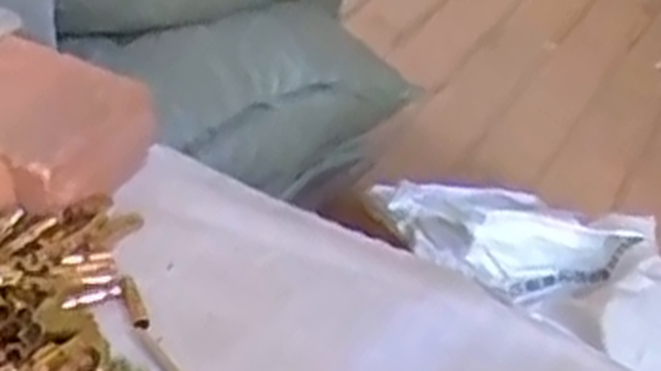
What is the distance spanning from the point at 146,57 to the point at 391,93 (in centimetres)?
33.2

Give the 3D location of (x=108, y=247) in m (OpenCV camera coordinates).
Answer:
(-0.127, 0.035, 0.619)

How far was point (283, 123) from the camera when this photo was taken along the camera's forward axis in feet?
3.858

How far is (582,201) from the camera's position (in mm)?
1700

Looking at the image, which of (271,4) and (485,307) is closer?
(485,307)

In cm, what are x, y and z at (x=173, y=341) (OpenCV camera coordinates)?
(-8.2, 8.1, 55.9)

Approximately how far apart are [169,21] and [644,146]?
0.886 meters

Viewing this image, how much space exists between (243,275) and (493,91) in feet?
3.635

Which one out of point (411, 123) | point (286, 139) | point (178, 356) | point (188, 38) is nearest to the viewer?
point (178, 356)

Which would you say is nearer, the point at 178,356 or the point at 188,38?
the point at 178,356

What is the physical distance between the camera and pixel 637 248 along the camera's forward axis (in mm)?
1180

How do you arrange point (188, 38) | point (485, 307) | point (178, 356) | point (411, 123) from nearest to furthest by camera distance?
point (178, 356)
point (485, 307)
point (188, 38)
point (411, 123)

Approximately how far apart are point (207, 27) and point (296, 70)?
0.490 feet

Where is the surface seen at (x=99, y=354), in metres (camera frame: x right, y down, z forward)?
(-0.118, 0.087, 0.552)

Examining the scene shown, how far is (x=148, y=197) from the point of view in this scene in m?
0.658

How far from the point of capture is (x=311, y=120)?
1.210 meters

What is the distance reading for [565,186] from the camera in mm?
1698

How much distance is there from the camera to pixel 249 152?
3.718 ft

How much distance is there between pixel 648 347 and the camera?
1.057 meters

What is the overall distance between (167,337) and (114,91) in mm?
174

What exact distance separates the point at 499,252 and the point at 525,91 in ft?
1.882

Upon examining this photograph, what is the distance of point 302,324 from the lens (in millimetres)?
571

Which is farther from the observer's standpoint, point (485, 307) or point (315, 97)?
point (315, 97)
